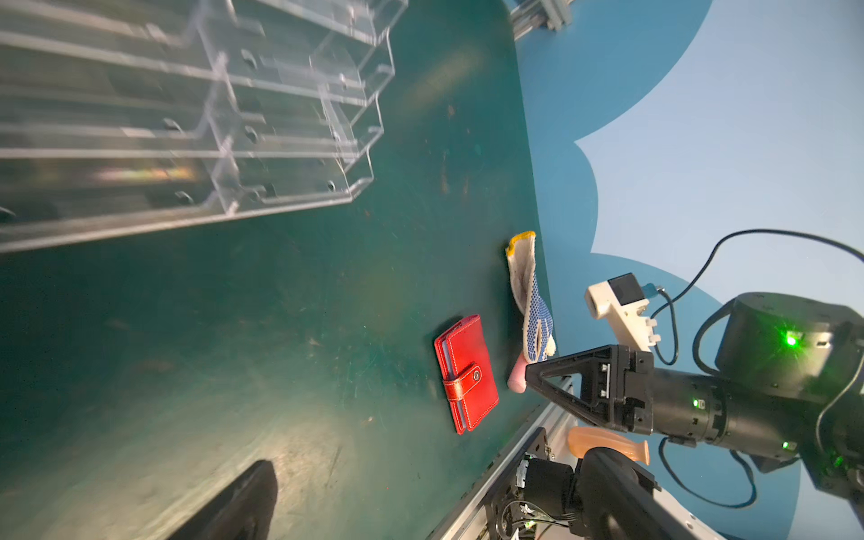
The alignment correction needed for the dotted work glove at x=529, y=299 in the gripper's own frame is 15 cm to the right and 13 cm down.
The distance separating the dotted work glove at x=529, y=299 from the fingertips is 38 cm.
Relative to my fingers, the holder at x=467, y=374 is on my right.
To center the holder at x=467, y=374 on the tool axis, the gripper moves 4 cm to the right and 13 cm down.
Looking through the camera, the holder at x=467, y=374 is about 32 cm away.
